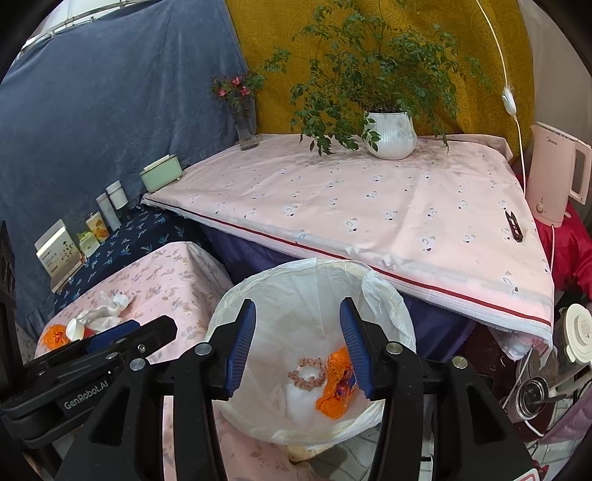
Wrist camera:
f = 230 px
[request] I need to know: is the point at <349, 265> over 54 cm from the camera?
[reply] no
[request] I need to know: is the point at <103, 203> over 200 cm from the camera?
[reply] no
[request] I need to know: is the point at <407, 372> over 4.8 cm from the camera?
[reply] yes
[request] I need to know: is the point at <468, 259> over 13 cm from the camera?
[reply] yes
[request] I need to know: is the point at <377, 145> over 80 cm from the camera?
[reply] no
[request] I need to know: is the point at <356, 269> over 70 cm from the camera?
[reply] no
